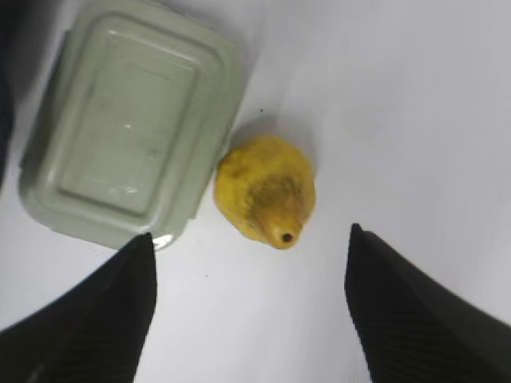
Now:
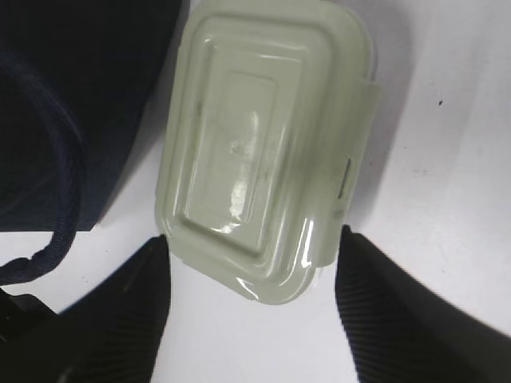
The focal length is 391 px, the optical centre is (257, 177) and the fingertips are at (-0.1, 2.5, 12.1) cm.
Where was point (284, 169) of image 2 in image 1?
[172, 149]
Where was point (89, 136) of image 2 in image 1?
out of view
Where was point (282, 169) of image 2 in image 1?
[170, 149]
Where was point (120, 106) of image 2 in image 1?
out of view
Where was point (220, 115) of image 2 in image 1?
[114, 100]
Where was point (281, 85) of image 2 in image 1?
[175, 86]
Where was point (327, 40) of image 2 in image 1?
[217, 62]
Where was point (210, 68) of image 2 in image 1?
[109, 58]
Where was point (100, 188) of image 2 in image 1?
out of view
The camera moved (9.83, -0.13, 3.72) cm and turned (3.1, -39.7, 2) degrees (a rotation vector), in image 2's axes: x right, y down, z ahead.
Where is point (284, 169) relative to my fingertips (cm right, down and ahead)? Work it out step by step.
Same point in image 1: (172, 149)
Lens distortion: small
Corrected for the turn = (172, 149) rotated by (-3.1, 39.7, -2) degrees = (459, 167)
Shift in x = 459 − 284 = 175 px
Pixels from centre = 459 − 257 = 202 px
Depth = (focal length × move right − pixels from centre × move ahead) ÷ shift = (391 × 9.83 − 202 × 3.72) ÷ 175 = (3843.53 − 751.44) ÷ 175 = 3092.09 ÷ 175 = 17.7 cm
Right of the camera = (x − centre x) × depth ÷ focal length = (284 − 257) × 17.7 ÷ 391 = 1.2 cm
Down from the camera = (y − centre y) × depth ÷ focal length = (169 − 177) × 17.7 ÷ 391 = -0.4 cm
Offset = (right, down, depth) − fingertips = (1.2, -0.4, 17.7) − (-0.1, 2.5, 12.1) = (1.3, -2.9, 5.6) cm
Between the fingers? no
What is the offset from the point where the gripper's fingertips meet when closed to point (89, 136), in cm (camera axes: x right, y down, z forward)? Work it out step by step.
Same point in image 1: out of view, so can't triangulate
Depth ≈ 25.0 cm
Right of the camera = (x − centre x) × depth ÷ focal length = (89 − 257) × 25.0 ÷ 391 = -10.7 cm
Down from the camera = (y − centre y) × depth ÷ focal length = (136 − 177) × 25.0 ÷ 391 = -2.6 cm
Offset = (right, down, depth) − fingertips = (-10.7, -2.6, 25.0) − (-0.1, 2.5, 12.1) = (-10.6, -5.1, 12.9) cm
Between the fingers? no
